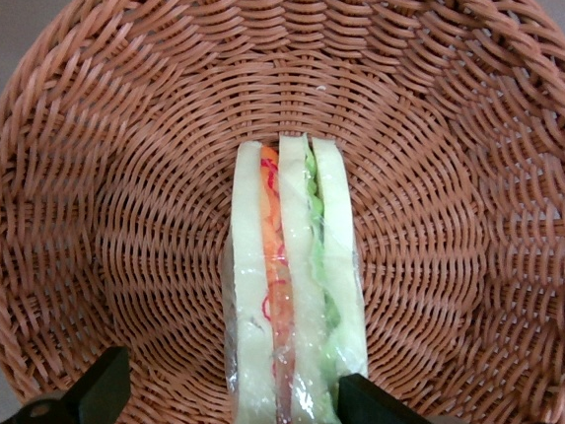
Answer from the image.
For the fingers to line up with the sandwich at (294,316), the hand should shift 2.1 centimetres right.
